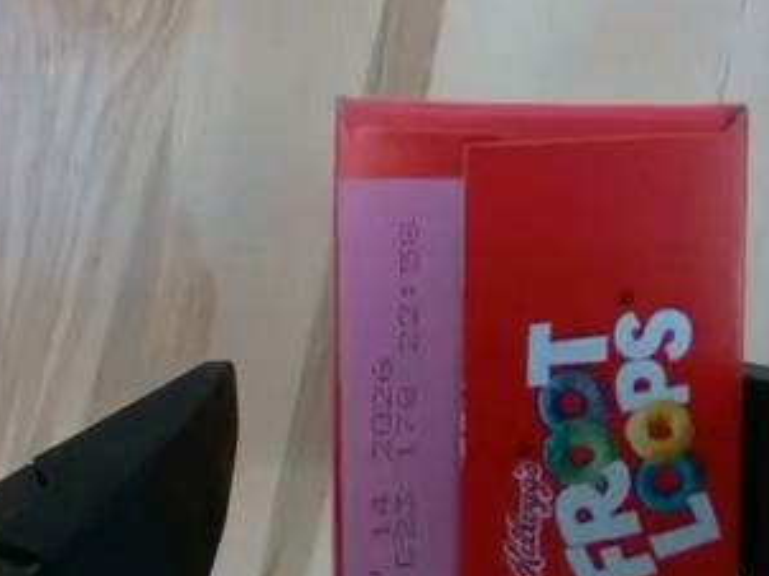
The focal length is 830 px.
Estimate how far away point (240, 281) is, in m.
0.20
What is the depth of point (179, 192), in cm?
20.0
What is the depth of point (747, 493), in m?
0.09
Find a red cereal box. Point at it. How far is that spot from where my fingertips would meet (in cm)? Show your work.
Where the fingertips would meet: pixel (453, 400), depth: about 11.0 cm
Red cereal box: pixel (541, 220), depth: about 8.1 cm
Ahead = object depth - fingertip depth = 8.1 - 11.0 = -2.9 cm
Right of the fingertips: about 0.6 cm
Down from the fingertips: about -2.3 cm
Total distance = sqrt(ahead^2 + right^2 + down^2) = sqrt((-2.9)^2 + 0.6^2 + (-2.3)^2) = 3.7 cm
